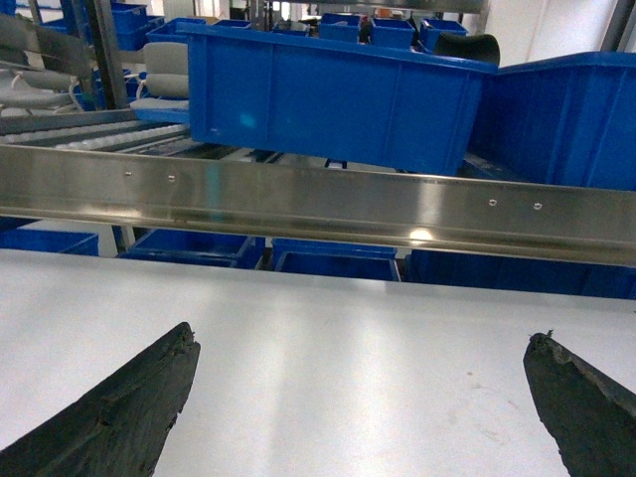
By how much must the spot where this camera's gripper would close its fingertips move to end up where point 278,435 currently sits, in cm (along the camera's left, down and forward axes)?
(5.3, 15.3, 27.5)

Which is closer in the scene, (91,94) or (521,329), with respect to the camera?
(521,329)

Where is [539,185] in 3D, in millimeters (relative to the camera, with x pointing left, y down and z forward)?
(-252, -75, 471)

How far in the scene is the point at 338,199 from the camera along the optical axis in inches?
19.87

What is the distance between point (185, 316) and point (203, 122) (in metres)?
0.311

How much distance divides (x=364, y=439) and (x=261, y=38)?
1.740 feet

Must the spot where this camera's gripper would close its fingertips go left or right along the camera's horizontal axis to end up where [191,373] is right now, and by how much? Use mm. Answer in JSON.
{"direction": "left", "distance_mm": 44}

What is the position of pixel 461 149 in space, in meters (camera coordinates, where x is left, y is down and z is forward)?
(-0.208, -0.152, 0.611)

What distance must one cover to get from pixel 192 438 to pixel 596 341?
1.671ft

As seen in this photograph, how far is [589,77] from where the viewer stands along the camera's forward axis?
17.79 inches

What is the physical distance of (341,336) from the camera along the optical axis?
0.501m

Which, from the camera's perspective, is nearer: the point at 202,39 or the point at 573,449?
the point at 573,449

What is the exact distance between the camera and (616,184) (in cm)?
49.8

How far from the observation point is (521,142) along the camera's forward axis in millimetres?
599

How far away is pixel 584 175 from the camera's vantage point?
0.496 m

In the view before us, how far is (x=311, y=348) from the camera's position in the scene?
48.0 centimetres

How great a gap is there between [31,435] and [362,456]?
35.0 cm

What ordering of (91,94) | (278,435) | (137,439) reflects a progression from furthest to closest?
(91,94), (278,435), (137,439)

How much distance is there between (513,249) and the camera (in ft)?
1.698

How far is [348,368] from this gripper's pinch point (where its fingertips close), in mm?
374

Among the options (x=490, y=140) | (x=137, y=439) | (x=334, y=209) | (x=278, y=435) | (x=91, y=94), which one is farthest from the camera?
(x=91, y=94)

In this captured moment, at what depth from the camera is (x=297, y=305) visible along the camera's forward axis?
546 mm

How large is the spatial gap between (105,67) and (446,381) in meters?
1.235

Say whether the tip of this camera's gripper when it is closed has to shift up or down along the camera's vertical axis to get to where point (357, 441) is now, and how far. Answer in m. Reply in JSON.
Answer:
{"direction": "down", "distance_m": 0.160}

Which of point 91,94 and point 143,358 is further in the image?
point 91,94

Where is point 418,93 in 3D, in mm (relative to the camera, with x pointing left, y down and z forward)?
(-136, -226, 581)

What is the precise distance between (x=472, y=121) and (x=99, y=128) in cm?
87.2
